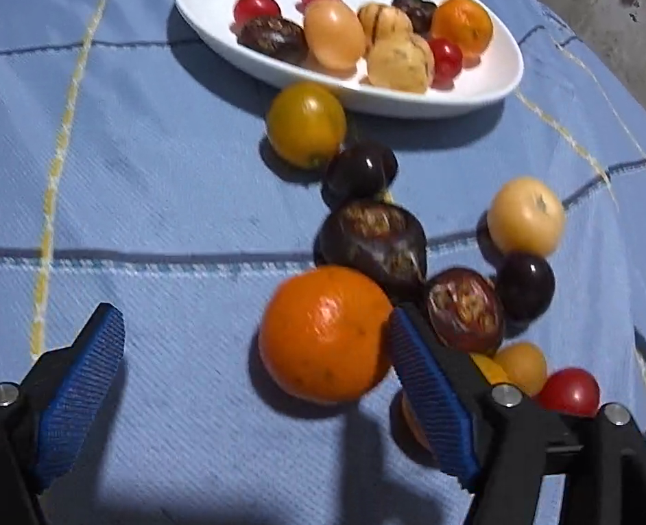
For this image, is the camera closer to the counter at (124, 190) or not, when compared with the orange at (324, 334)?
No

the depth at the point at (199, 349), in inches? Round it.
6

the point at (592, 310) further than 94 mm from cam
Yes

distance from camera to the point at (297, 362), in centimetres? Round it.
12

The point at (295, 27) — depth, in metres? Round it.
0.22

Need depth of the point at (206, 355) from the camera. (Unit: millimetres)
147

